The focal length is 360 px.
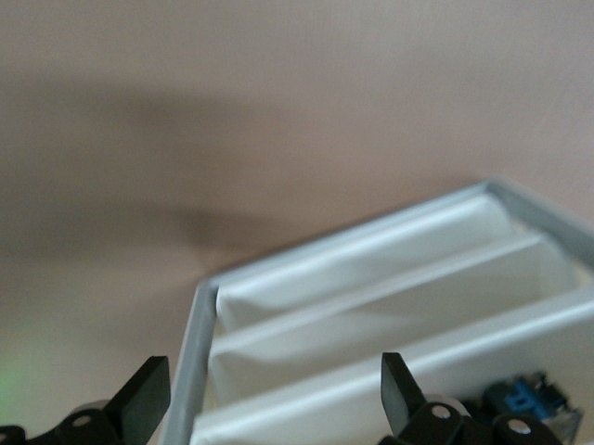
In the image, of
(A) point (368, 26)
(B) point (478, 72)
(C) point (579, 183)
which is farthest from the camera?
(C) point (579, 183)

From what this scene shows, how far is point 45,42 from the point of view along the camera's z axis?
238 mm

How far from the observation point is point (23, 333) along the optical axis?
0.35m

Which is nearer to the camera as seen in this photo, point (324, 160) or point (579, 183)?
point (324, 160)

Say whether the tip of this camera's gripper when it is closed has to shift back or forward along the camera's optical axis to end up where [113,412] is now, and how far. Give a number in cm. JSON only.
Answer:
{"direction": "back", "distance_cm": 5.1}

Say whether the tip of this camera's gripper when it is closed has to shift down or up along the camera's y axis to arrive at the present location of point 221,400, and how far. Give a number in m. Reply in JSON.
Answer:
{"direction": "down", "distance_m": 0.051}

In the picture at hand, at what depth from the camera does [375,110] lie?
0.28 metres

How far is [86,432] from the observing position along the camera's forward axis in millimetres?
98

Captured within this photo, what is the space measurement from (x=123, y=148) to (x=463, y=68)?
0.27 meters

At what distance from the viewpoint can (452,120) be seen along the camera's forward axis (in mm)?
286

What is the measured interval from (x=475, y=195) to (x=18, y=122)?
1.159ft

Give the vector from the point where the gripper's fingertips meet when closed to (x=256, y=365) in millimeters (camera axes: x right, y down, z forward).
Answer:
(-21, 40, 98)

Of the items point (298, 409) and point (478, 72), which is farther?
point (478, 72)

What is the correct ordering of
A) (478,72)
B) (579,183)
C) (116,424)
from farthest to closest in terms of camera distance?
1. (579,183)
2. (478,72)
3. (116,424)

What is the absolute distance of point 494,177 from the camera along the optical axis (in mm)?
308

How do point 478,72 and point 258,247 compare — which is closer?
point 478,72

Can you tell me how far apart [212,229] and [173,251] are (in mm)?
42

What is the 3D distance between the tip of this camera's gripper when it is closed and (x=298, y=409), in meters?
0.04

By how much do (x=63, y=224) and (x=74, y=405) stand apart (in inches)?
9.22

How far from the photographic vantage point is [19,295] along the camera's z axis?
1.078 ft

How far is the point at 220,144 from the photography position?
0.920ft

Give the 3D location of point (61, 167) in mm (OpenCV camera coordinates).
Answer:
(-185, -46, 277)

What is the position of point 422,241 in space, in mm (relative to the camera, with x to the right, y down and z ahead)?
(102, 13, 299)

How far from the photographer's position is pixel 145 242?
0.31 metres

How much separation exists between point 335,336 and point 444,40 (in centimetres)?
22.8

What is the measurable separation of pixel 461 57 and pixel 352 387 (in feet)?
0.80

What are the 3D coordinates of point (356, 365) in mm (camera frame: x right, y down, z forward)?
(31, 77, 197)
